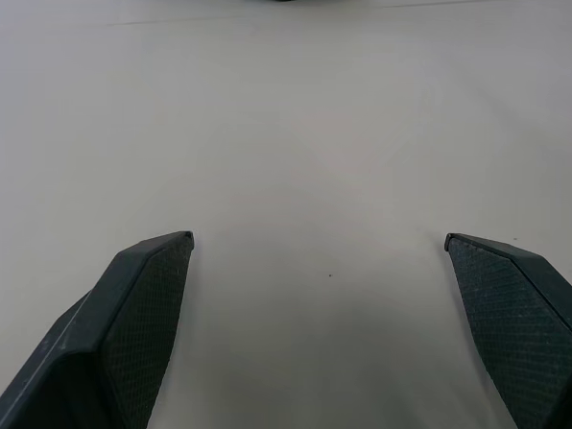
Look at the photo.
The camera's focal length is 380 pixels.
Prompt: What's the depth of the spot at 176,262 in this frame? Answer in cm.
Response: 8.5

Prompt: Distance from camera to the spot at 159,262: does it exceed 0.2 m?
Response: No.

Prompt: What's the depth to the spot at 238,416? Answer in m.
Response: 0.077

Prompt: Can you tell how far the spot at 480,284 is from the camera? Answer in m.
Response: 0.085

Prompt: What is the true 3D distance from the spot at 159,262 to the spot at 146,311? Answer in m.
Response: 0.011

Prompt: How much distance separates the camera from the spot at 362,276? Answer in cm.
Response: 10.3

